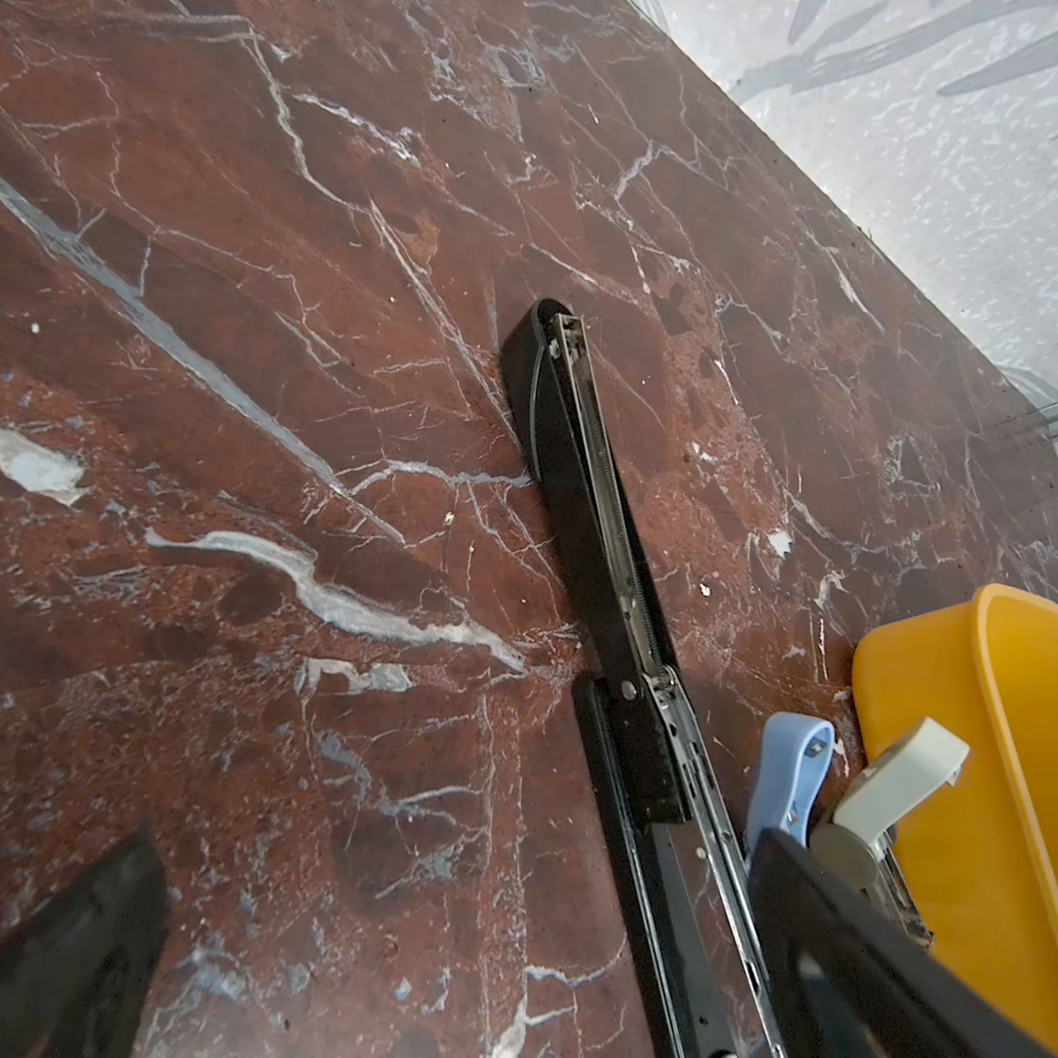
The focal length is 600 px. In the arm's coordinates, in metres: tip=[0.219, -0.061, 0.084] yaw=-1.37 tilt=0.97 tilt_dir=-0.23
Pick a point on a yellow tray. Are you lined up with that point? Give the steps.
Yellow tray: pixel (1036, 861)
Spot straight below the gripper: (293, 835)
Offset right in the image: about 0.276 m
Offset up in the image: about -0.017 m
Image right, in the arm's axes = (cos(yaw), sin(yaw)) = (cos(-1.37), sin(-1.37)) = (0.199, -0.980)
Image up, in the arm's axes = (-sin(yaw), cos(yaw)) = (0.980, 0.199)
Move = offset right * image right + offset up * image up = 0.276 * (0.199, -0.980) + (-0.017) * (0.980, 0.199) = (0.038, -0.274) m
Goal = tip + move = (0.219, -0.061) + (0.038, -0.274) = (0.257, -0.335) m
Distance to move = sqrt(0.038^2 + (-0.274)^2) = 0.277 m
Lined up (within 0.02 m)? 0.277 >= 0.02, so no
